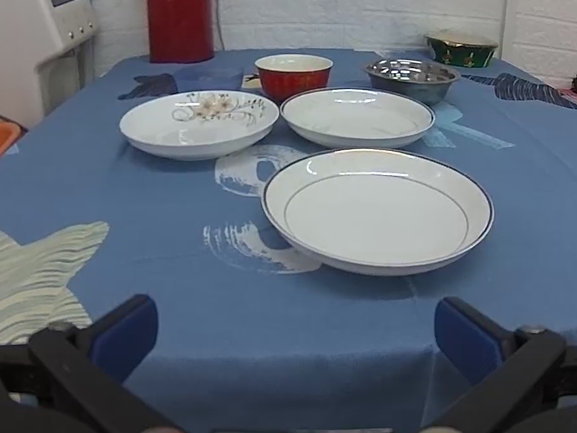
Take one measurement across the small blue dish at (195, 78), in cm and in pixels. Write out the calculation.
Physical size ≈ 12.3 cm
Edge pixels: (174, 79), (243, 75)
Apparent size = √((243 − 174)² + (79 − 75)²) = 69 px
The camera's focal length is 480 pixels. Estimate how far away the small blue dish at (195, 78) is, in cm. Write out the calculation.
Distance from the camera = focal length × physical size / apparent size = 480 × 12.3 / 69 = 85.6 cm
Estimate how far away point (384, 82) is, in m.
0.640
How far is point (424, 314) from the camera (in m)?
0.287
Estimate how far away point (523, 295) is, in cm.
30.1
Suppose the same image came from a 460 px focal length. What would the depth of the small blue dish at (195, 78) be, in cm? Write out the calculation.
Distance from the camera = focal length × physical size / apparent size = 460 × 12.3 / 69 = 82.0 cm
